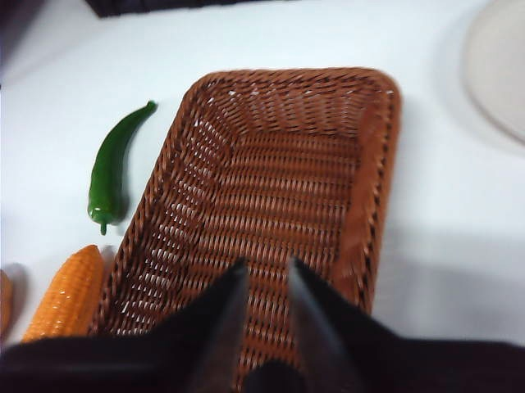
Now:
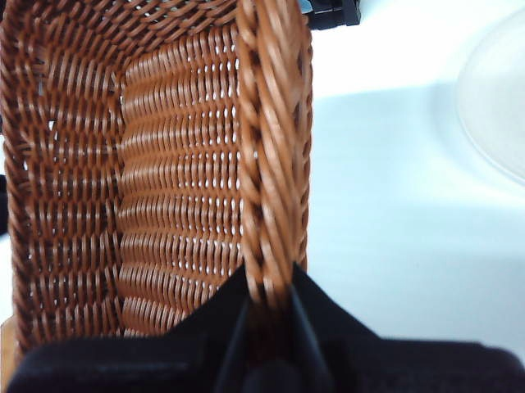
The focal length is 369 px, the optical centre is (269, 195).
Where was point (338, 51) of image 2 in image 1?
[333, 15]
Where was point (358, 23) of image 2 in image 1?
out of view
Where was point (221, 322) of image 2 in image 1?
on the gripper
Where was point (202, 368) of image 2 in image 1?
on the gripper
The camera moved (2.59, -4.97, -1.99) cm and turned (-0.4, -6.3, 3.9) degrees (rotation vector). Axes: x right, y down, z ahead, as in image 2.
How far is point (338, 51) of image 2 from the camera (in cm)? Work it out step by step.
Same point in image 1: (333, 15)
Lens distortion: small
Without the rotation = (333, 15) rotated by (0.4, 6.3, -3.9) degrees = (363, 2)
Parallax in y = 2 - 51 = -49 px
Pixels from centre = 2 - 195 = -193 px
Depth = (focal length * move down - pixels from centre * move ahead) / parallax = (369 * (-4.97) - (-193) * (-1.99)) / (-49) = (-1833.93 - 384.07) / (-49) = -2218 / (-49) = 45.3 cm
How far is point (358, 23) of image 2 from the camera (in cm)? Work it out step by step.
Same point in image 1: out of view, so can't triangulate
Depth ~ 46.0 cm
